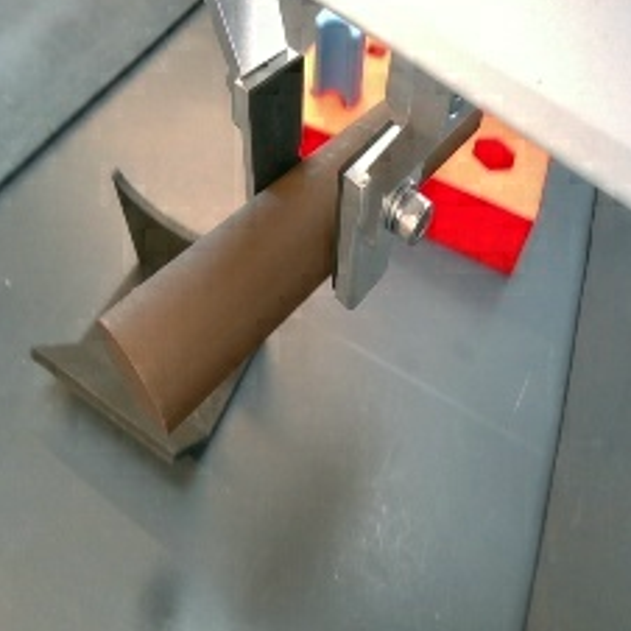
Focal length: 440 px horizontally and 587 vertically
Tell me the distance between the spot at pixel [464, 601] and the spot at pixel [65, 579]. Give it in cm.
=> Somewhere around 23.6 centimetres.
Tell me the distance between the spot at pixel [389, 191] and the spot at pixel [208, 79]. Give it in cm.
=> Somewhere around 43.9 centimetres.
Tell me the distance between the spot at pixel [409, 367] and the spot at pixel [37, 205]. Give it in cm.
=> Somewhere around 35.0 centimetres.
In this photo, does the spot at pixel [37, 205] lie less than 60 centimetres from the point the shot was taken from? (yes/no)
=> yes
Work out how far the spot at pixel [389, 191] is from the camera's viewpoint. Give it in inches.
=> The depth is 4.4 inches.
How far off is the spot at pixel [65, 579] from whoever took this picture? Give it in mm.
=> Close to 251 millimetres.
